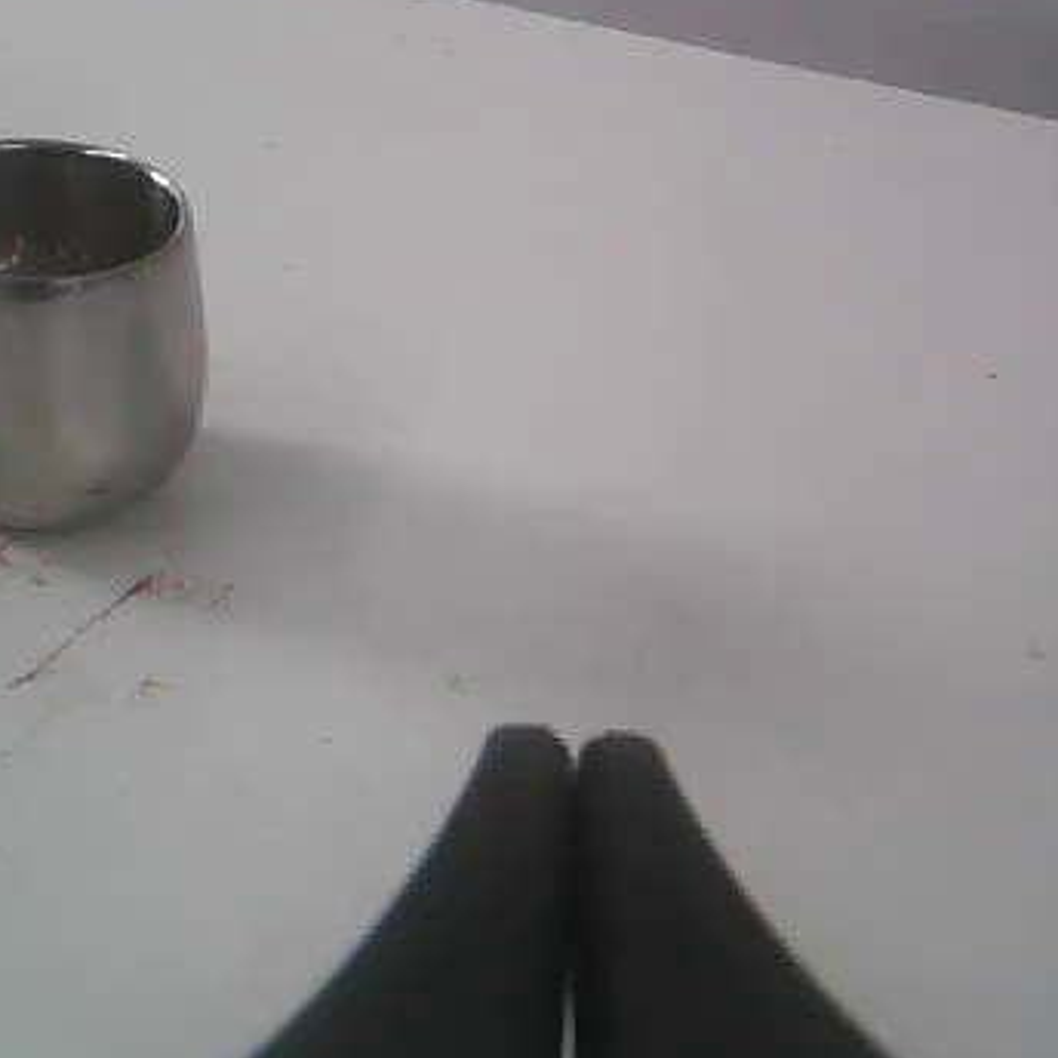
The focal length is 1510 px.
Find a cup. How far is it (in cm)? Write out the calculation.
Position in the image: (38, 333)
Edge pixels: (39, 139), (39, 530)
Apparent size = 530 - 139 = 391 px
True size ≈ 9.8 cm
Distance = focal length · true size / apparent size = 1510 · 9.8 / 391 = 37.8 cm
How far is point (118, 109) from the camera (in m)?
0.601
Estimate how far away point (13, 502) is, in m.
0.377
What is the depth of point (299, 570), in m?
0.394
